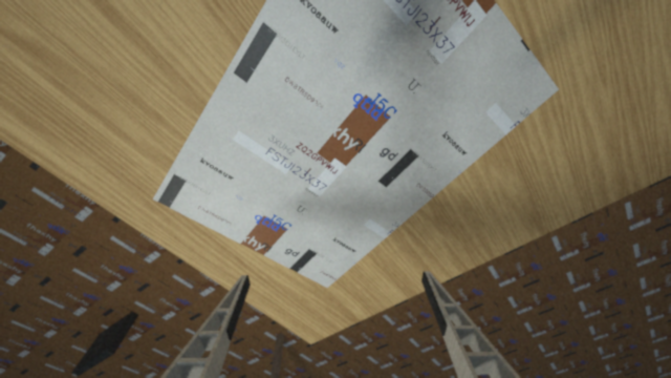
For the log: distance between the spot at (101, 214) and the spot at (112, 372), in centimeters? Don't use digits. one hundred forty centimetres
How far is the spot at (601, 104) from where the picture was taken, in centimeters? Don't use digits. twenty-two centimetres
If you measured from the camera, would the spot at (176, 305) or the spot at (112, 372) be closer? the spot at (176, 305)
